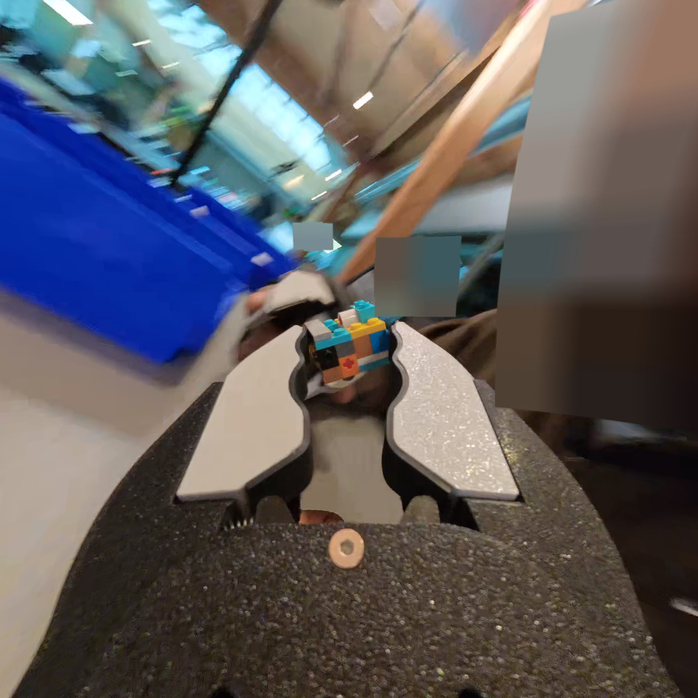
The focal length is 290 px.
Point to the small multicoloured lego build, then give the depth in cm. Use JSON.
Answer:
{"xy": [349, 349], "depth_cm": 12.5}

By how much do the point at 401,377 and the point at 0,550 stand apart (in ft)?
0.51

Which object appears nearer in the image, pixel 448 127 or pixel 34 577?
pixel 34 577

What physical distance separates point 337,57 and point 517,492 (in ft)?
18.92

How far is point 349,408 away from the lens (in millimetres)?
457

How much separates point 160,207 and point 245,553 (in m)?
0.45

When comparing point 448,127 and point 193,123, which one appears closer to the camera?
point 448,127

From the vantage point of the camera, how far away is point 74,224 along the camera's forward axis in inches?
7.87

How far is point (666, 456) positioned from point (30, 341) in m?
0.45

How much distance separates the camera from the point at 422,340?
0.11 m

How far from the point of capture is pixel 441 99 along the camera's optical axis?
11.816ft

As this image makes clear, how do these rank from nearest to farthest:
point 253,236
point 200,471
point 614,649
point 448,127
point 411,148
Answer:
point 614,649, point 200,471, point 253,236, point 448,127, point 411,148

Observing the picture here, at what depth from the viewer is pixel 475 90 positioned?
65.73 inches

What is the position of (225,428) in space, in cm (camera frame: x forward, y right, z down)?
(7.7, -3.2, 2.1)

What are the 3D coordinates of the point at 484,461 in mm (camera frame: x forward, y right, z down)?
(69, 32, 26)

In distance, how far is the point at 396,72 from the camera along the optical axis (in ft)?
12.14

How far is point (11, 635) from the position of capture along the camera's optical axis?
9.2 cm

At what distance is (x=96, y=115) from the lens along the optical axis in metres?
3.54
